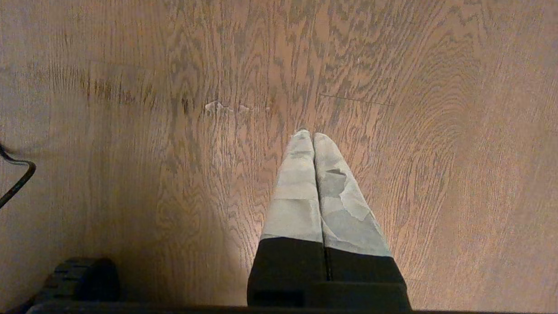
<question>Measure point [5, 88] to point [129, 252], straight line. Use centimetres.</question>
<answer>35.2 cm</answer>
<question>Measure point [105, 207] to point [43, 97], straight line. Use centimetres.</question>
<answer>21.6 cm</answer>
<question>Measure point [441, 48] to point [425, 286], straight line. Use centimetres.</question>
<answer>44.8 cm</answer>
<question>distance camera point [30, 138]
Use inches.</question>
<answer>20.3 in</answer>
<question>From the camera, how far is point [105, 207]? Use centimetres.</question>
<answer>54.3 cm</answer>
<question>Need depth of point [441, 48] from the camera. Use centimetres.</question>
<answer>47.9 cm</answer>
